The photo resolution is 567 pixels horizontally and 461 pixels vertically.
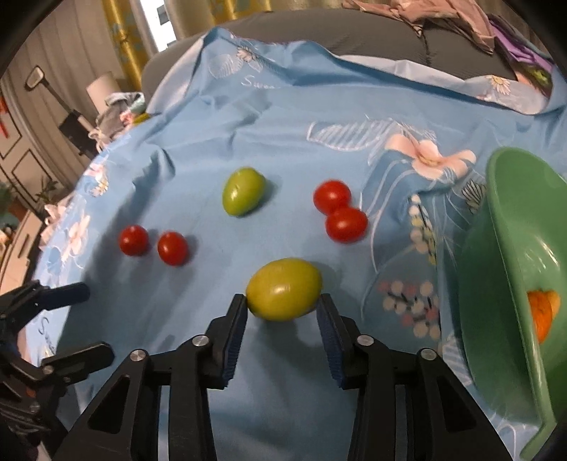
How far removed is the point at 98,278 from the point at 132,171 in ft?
0.50

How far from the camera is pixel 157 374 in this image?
61mm

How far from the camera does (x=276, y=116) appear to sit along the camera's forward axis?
0.878ft

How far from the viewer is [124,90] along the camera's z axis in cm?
70.6

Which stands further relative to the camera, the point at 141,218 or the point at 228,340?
the point at 141,218

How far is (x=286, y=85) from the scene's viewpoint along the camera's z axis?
374 mm

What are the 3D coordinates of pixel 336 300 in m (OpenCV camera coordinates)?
(0.034, 0.036, 0.132)

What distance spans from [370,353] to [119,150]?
49.6cm

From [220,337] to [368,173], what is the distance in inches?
6.79

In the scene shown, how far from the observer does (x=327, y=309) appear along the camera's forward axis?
0.10 metres

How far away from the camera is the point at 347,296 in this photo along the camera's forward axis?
132 mm

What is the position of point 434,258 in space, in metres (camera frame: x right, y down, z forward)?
(0.085, 0.008, 0.101)

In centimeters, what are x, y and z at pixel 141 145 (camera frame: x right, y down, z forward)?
(-23.5, -16.4, 28.3)

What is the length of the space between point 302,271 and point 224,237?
0.282ft

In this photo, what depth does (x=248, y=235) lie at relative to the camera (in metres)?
0.17

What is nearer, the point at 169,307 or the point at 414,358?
the point at 414,358

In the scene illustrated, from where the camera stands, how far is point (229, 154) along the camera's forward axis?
226mm

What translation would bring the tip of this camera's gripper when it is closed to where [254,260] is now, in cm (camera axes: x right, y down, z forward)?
(-2.2, -2.4, 3.1)

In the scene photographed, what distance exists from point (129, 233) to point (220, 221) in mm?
93

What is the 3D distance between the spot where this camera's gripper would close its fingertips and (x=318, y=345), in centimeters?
3.3

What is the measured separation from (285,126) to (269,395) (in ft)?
0.77

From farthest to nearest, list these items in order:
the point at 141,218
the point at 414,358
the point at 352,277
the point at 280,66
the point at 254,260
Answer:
the point at 280,66
the point at 141,218
the point at 254,260
the point at 352,277
the point at 414,358

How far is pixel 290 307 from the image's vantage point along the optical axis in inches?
4.34

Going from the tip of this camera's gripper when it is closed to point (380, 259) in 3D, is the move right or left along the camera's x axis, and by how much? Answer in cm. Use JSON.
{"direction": "right", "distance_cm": 6.4}

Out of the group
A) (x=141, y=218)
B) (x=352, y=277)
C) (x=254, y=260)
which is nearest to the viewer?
(x=352, y=277)

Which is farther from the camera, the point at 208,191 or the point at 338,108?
the point at 338,108

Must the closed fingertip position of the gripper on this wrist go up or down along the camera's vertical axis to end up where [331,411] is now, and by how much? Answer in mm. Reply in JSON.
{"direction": "down", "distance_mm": 54}
